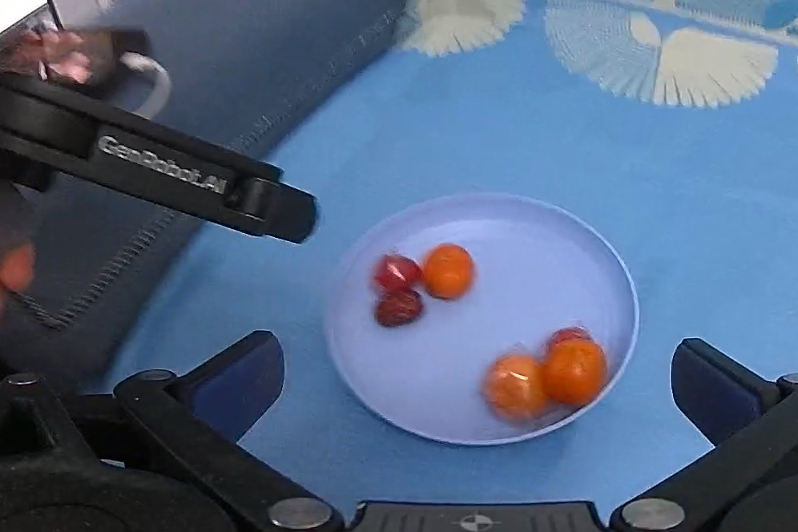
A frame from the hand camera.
Q: Someone mistakenly called the smaller of these two the bigger one. Which did they call bigger, the orange seen at (574, 372) or the pale blue plate seen at (547, 275)?
A: the orange
Q: Which of the pale blue plate seen at (547, 275) or the orange seen at (574, 372) would need the larger backdrop to be photographed in full?
A: the pale blue plate
